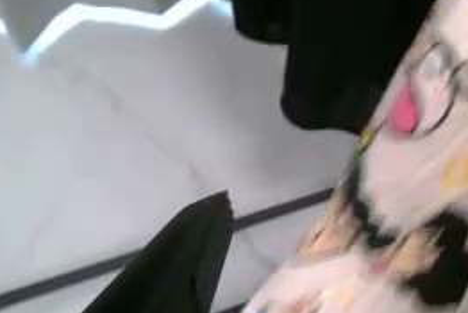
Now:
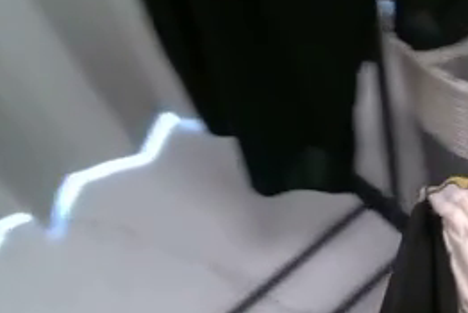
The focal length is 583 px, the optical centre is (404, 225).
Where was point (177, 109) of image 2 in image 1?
out of view
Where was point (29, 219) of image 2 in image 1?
[4, 31]
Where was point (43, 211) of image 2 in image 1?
[27, 33]
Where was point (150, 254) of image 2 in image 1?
[128, 132]
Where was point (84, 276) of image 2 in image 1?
[43, 126]
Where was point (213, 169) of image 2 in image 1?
[230, 65]
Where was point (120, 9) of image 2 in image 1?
out of view
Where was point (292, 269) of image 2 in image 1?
[279, 211]
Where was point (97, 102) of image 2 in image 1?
out of view
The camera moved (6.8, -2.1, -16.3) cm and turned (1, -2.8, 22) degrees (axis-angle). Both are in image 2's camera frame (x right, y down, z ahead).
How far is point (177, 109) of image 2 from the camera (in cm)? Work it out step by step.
Match in image 1: out of view, so can't triangulate
Depth by eye: about 133.7 cm
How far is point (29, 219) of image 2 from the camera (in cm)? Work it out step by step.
Match in image 1: (4, 31)
Lens distortion: too large to triangulate
Depth by eye: about 119.6 cm
